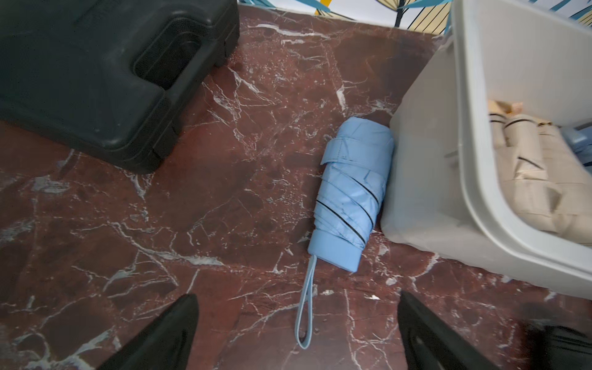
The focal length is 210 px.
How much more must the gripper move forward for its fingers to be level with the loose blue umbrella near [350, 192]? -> Still 12.7 cm.
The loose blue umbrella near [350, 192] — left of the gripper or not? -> No.
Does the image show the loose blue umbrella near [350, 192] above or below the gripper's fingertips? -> In the image, the loose blue umbrella near [350, 192] is above the gripper's fingertips.
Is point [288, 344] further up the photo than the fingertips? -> No.
